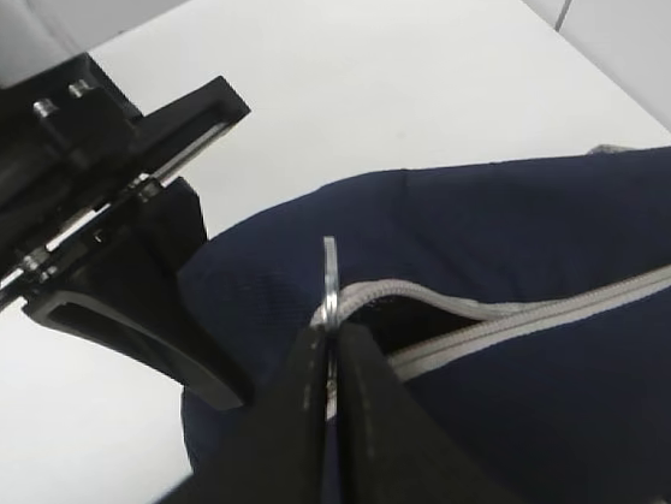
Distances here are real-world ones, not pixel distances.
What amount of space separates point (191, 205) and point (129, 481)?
0.714ft

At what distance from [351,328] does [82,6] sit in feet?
1.808

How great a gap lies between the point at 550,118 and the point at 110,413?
0.391 m

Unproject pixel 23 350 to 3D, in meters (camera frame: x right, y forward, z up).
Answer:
(-0.198, 0.379, -0.062)

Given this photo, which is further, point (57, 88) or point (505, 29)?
point (505, 29)

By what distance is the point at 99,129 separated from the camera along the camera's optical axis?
0.161 m

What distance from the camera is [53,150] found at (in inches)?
6.08

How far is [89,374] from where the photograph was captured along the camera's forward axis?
371mm

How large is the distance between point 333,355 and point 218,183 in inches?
14.19

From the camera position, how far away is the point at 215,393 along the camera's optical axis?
0.629 feet

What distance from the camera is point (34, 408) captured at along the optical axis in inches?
14.21

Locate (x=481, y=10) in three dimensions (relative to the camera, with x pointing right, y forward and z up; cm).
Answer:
(13.6, 54.8, 22.5)

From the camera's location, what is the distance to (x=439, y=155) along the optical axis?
18.14 inches

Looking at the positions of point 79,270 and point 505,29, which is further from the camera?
point 505,29

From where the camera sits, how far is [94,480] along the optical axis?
34.1cm

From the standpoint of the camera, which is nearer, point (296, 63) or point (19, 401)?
point (19, 401)

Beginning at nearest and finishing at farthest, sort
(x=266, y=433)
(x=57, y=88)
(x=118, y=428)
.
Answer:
(x=266, y=433)
(x=57, y=88)
(x=118, y=428)

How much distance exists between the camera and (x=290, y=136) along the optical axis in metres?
0.470

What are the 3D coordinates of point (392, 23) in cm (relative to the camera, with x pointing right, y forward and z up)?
(5.2, 53.9, 20.9)

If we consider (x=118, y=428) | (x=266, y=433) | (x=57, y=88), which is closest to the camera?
(x=266, y=433)

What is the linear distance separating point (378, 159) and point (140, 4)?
0.283 metres

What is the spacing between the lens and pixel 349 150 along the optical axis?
1.521ft
